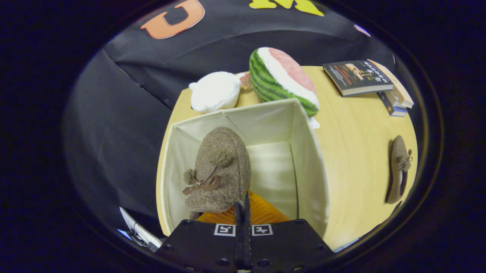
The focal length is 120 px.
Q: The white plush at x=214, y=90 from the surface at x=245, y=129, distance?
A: around 6.4 in
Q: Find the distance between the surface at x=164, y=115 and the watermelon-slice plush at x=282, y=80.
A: around 33.0 in
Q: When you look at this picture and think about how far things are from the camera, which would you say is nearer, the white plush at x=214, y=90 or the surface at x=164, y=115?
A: the white plush at x=214, y=90
